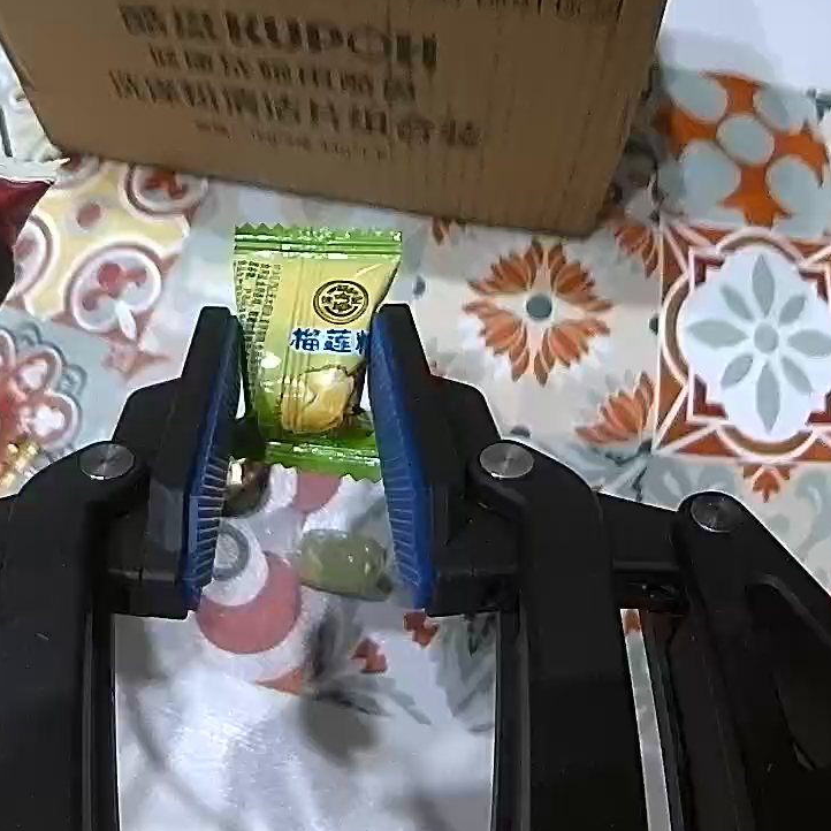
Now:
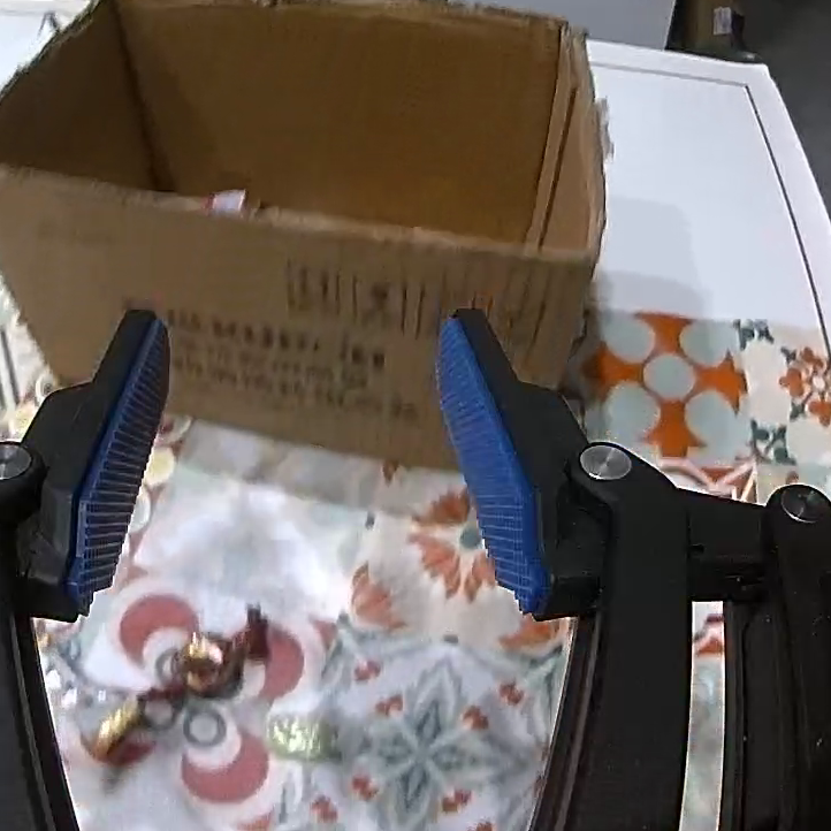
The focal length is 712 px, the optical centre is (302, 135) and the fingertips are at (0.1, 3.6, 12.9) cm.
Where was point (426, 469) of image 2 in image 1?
[483, 225]
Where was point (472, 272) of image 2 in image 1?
out of view
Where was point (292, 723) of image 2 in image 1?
[330, 541]
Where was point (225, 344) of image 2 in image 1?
[242, 52]
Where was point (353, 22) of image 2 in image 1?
out of view
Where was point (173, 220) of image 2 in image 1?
out of view
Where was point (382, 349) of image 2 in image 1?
[434, 36]
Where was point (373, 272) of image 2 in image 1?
out of view
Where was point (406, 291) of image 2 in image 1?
out of view
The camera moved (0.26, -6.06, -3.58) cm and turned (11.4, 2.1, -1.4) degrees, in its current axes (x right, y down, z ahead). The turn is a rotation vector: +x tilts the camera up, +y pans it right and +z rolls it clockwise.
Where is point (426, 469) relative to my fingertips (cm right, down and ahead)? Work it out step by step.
Same point in image 1: (483, 225)
Lens distortion: too large to triangulate
Depth ≈ 29.0 cm
Right of the camera ≈ 5.5 cm
Down from the camera ≈ 14.9 cm
Offset = (right, down, depth) - fingertips = (5.5, 14.9, 29.0) - (0.1, 3.6, 12.9) = (5.4, 11.3, 16.1) cm
Would the fingertips close on that exact spot? no
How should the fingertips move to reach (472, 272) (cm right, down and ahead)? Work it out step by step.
Same point in image 1: out of view, so can't triangulate
Depth ≈ 19.9 cm
Right of the camera ≈ 4.9 cm
Down from the camera ≈ 3.9 cm
Offset = (right, down, depth) - fingertips = (4.9, 3.9, 19.9) - (0.1, 3.6, 12.9) = (4.8, 0.3, 7.0) cm
Would the fingertips close on that exact spot? no
